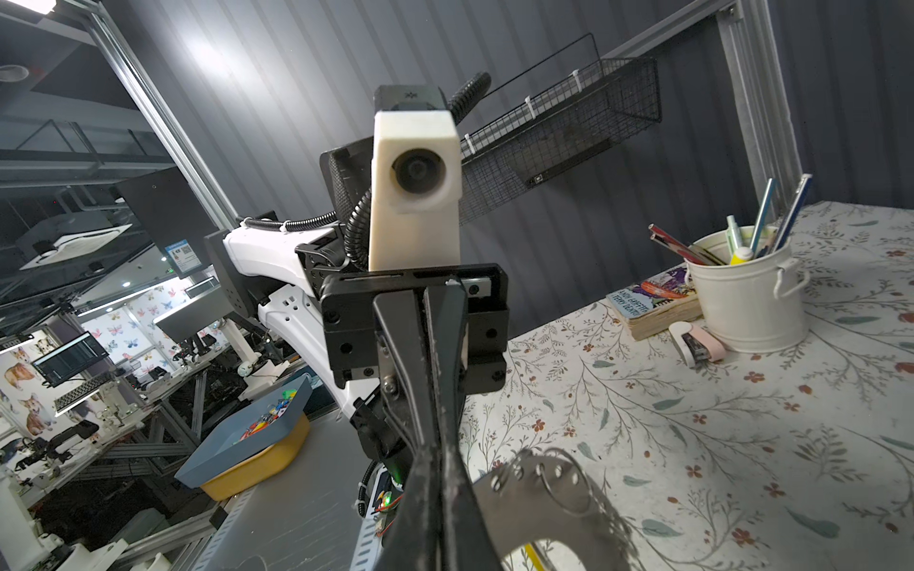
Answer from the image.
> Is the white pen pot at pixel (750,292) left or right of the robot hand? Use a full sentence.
In this image, the white pen pot sits on the gripper's right.
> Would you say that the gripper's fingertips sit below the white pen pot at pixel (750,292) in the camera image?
Yes.
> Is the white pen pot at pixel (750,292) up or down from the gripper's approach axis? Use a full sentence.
In the end effector's frame, pointing straight at the white pen pot at pixel (750,292) requires the gripper to move down.
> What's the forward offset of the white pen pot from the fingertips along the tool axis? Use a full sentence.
For the fingertips to be even with the white pen pot, the arm must advance 0.245 m.
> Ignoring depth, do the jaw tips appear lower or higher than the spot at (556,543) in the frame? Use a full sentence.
In the frame, the jaw tips appear higher than the spot at (556,543).
